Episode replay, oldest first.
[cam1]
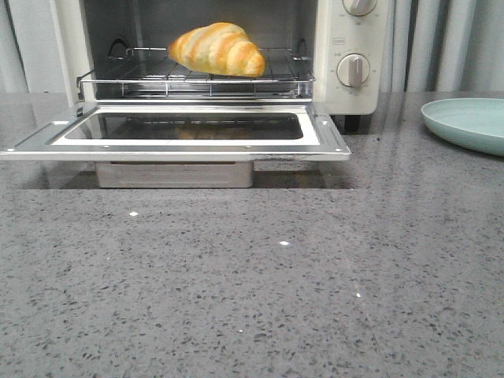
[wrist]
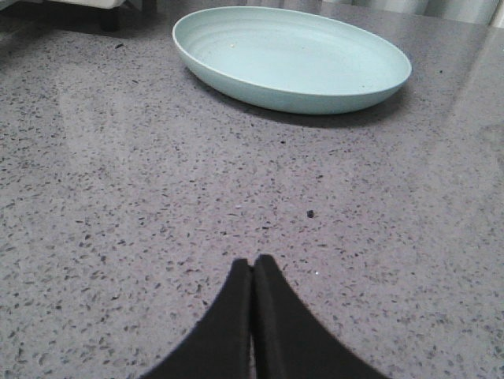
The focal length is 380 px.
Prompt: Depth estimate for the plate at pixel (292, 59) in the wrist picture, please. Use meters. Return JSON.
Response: {"answer_m": 0.365}

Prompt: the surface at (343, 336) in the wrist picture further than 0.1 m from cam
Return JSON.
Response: {"answer": true}

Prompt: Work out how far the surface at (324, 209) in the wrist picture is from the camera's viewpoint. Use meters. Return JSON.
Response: {"answer_m": 0.205}

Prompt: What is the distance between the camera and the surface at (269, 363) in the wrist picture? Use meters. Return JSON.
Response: {"answer_m": 0.065}

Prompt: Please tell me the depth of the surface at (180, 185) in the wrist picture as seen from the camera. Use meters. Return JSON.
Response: {"answer_m": 0.205}

